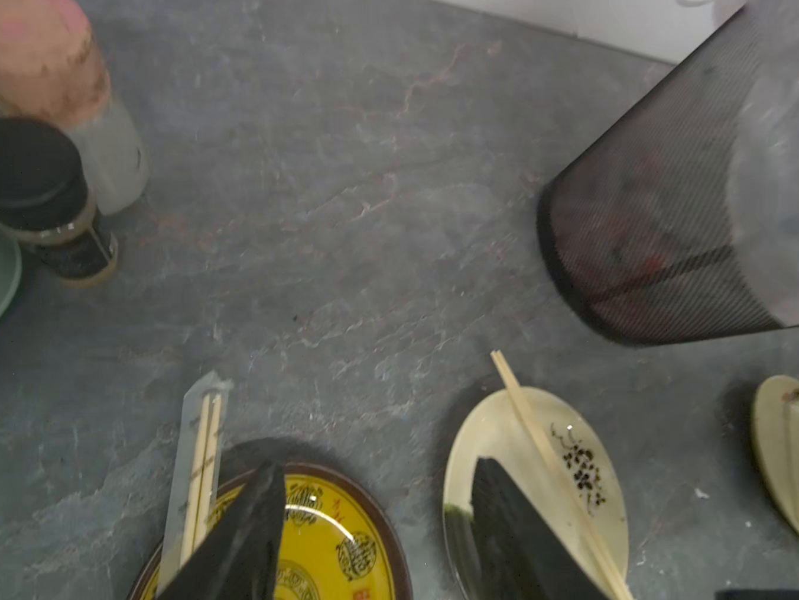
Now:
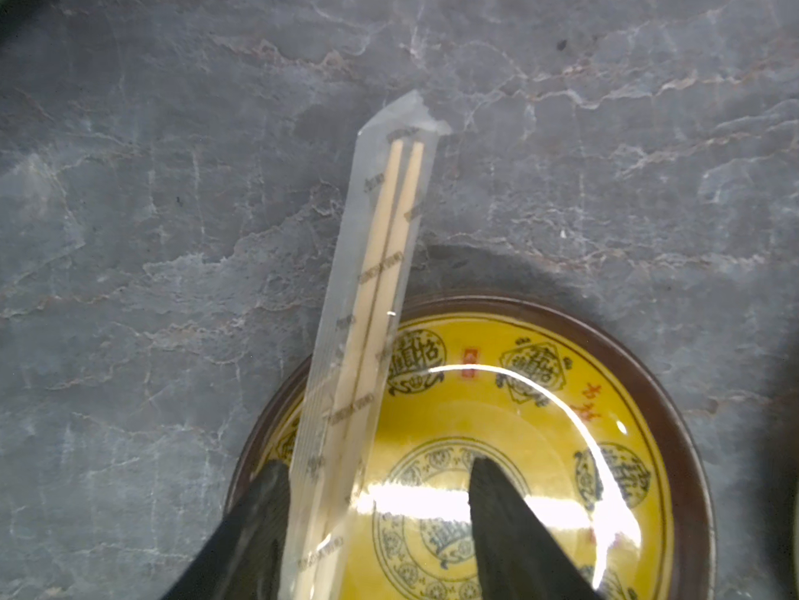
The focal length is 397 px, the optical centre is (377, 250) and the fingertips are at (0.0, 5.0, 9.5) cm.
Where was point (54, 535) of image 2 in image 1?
out of view
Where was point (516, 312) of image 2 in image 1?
[288, 470]
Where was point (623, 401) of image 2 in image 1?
[352, 504]
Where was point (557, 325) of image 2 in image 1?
[312, 472]
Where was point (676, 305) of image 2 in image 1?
[376, 439]
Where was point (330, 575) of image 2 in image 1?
out of view
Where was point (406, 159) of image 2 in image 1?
[212, 404]
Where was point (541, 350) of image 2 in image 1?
[304, 488]
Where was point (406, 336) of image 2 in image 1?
[223, 504]
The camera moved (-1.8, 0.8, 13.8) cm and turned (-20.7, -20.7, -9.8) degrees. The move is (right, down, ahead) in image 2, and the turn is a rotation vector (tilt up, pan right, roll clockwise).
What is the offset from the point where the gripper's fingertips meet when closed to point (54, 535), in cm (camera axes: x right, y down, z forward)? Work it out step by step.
Match in image 1: out of view, so can't triangulate
Depth ≈ 13.2 cm
Right of the camera ≈ -10.8 cm
Down from the camera ≈ 8.9 cm
Offset = (right, down, depth) − fingertips = (-10.8, 8.9, 13.2) − (0.0, 5.0, 9.5) = (-10.8, 3.9, 3.7) cm
Would the fingertips close on that exact spot? no
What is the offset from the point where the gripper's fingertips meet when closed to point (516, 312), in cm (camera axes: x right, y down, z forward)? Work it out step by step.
Match in image 1: (288, 470)
Lens distortion: small
Without the rotation = (288, 470) rotated by (20.7, 20.7, 9.8) degrees = (416, 300)
Shift in x = 416 − 516 = -100 px
Pixels from centre = 416 − 377 = 39 px
Depth = (focal length × move right − pixels from centre × move ahead) ÷ shift = (397 × (-1.8) − 39 × 13.8) ÷ (-100) = (-714.6 − 538.2) ÷ (-100) = -1252.8 ÷ (-100) = 12.5 cm
Right of the camera ≈ 4.4 cm
Down from the camera ≈ 1.8 cm
Offset = (right, down, depth) − fingertips = (4.4, 1.8, 12.5) − (0.0, 5.0, 9.5) = (4.4, -3.2, 3.0) cm
Would the fingertips close on that exact spot? no
